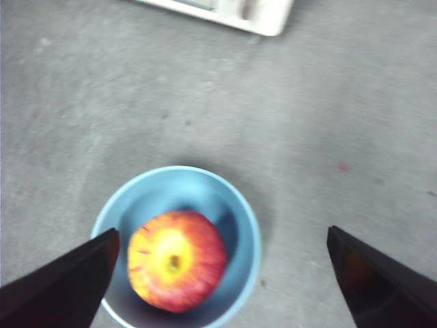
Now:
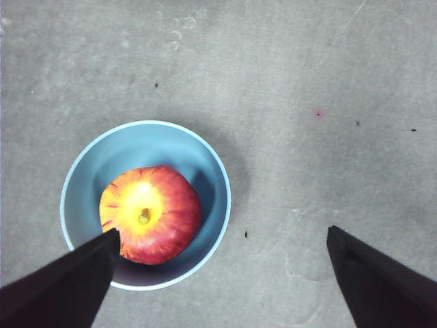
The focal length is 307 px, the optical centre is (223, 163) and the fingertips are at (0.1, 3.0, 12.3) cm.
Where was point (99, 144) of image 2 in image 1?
[133, 184]
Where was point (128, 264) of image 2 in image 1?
[149, 309]
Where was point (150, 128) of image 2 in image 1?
[182, 172]
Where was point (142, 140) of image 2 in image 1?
[172, 181]
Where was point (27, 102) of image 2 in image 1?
[58, 126]
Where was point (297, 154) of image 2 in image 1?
[319, 206]
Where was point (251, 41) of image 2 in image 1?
[284, 89]
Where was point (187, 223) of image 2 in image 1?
[214, 275]
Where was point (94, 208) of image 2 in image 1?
[122, 249]
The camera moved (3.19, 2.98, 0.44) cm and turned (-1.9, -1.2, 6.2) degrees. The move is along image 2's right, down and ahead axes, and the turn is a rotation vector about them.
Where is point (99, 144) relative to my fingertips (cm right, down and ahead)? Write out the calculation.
In image 1: (133, 184)
Lens distortion: small
With the camera's turn undone = (133, 184) rotated by (1.9, 1.2, -6.2) degrees = (142, 183)
Parallax in x = 142 - 99 = 43 px
Pixels from centre = 142 - 223 = -81 px
Depth = (focal length × move right - pixels from centre × move ahead) / parallax = (307 × 3.19 - (-81) × 0.44) / 43 = (979.33 - (-35.64)) / 43 = 1014.97 / 43 = 23.6 cm
Right of the camera = (x - centre x) × depth / focal length = (99 - 223) × 23.6 / 307 = -9.5 cm
Down from the camera = (y - centre y) × depth / focal length = (144 - 163) × 23.6 / 307 = -1.5 cm
Offset = (right, down, depth) - fingertips = (-9.5, -1.5, 23.6) - (0.1, 3.0, 12.3) = (-9.6, -4.5, 11.3) cm
Between the fingers? no
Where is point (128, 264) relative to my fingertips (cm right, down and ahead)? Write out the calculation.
In image 1: (149, 309)
Lens distortion: small
With the camera's turn undone = (149, 309) rotated by (1.9, 1.2, -6.2) degrees = (172, 303)
Parallax in x = 172 - 128 = 44 px
Pixels from centre = 172 - 223 = -51 px
Depth = (focal length × move right - pixels from centre × move ahead) / parallax = (307 × 3.19 - (-51) × 0.44) / 44 = (979.33 - (-22.44)) / 44 = 1001.77 / 44 = 22.8 cm
Right of the camera = (x - centre x) × depth / focal length = (128 - 223) × 22.8 / 307 = -7.1 cm
Down from the camera = (y - centre y) × depth / focal length = (264 - 163) × 22.8 / 307 = 7.5 cm
Offset = (right, down, depth) - fingertips = (-7.1, 7.5, 22.8) - (0.1, 3.0, 12.3) = (-7.2, 4.5, 10.5) cm
Between the fingers? no
